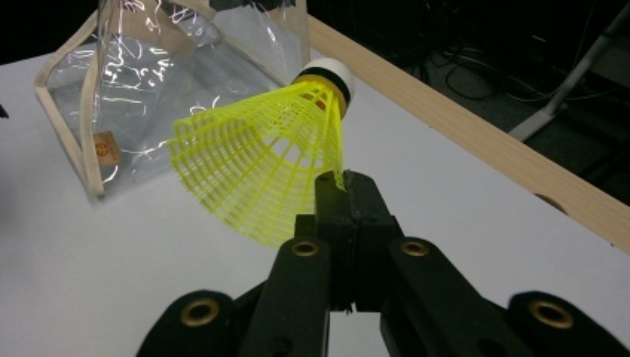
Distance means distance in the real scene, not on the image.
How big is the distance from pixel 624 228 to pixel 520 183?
10.0 cm

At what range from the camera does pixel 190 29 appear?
348mm

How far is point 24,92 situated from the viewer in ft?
1.25

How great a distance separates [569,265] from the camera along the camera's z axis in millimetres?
270

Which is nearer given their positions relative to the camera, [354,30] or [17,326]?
[17,326]

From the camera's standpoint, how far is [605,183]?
1.12 metres

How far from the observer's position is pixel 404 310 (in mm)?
67

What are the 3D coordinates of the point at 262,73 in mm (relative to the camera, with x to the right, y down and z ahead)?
(-70, -140, 432)

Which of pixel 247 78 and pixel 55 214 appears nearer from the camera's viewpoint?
pixel 55 214

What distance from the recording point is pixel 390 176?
326mm

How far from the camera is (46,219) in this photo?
10.84 inches

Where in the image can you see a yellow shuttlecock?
[260, 158]

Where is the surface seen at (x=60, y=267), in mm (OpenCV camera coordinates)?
(-198, 69, 249)

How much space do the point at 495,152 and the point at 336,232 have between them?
37.7 cm

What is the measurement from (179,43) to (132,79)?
82 millimetres

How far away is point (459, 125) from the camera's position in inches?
16.42

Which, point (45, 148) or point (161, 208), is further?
point (45, 148)

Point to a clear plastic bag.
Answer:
[150,76]

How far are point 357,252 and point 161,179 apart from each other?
0.28 metres
